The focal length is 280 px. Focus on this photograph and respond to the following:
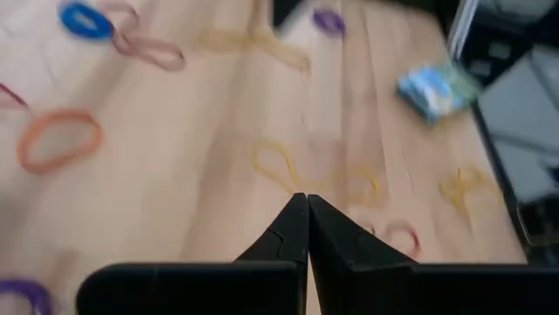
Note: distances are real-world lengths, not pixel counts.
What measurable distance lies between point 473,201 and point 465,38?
317 millimetres

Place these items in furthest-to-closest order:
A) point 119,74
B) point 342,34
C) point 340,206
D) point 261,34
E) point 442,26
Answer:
point 442,26
point 342,34
point 261,34
point 119,74
point 340,206

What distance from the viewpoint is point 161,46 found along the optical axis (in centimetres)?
33.3

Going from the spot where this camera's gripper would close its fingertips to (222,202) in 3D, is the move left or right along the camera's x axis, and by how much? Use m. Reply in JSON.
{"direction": "left", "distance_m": 0.062}

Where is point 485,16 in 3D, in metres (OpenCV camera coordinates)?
(0.396, -0.280, 0.544)

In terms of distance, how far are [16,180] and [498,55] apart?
30.62 inches

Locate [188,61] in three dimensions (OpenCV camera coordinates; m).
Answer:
(-0.110, -0.115, 0.330)

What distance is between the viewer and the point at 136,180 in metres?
0.241

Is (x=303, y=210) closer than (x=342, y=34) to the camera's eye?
Yes

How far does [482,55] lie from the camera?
0.576m

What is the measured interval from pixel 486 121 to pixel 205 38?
15.85 inches

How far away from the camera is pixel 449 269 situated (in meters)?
0.035

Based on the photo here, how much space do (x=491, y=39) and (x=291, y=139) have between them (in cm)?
52.4

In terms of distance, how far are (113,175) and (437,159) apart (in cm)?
34.1

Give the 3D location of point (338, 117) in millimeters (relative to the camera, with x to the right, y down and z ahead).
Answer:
(67, -50, 335)

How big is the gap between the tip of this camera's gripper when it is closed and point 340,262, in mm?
47

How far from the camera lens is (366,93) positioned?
370 millimetres

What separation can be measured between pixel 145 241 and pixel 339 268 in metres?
0.198

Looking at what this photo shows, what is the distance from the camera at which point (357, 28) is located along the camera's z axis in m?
0.453

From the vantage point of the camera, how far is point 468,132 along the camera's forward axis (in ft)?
1.226

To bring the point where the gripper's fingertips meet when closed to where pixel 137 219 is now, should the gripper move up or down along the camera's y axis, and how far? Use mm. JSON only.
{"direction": "down", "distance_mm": 28}

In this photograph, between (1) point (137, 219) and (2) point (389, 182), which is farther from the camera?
(2) point (389, 182)

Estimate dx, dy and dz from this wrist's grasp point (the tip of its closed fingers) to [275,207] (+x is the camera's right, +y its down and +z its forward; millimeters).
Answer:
(-16, 24, 147)

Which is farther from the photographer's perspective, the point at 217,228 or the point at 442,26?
the point at 442,26

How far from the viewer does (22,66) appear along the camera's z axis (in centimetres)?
27.7

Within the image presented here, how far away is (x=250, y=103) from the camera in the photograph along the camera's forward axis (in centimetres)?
31.6

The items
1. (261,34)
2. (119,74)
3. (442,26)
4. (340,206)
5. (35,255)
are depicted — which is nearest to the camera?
(35,255)
